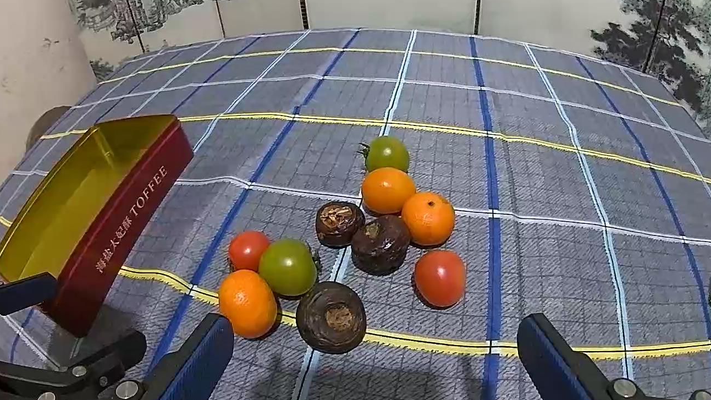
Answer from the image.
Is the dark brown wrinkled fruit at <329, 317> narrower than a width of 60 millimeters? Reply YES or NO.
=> YES.
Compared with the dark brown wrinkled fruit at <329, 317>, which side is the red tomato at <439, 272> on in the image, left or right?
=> right
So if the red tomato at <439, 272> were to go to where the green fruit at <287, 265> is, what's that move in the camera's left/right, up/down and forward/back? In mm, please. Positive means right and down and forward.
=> (-90, -4, +2)
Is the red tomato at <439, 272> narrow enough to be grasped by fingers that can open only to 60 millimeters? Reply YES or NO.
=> YES.
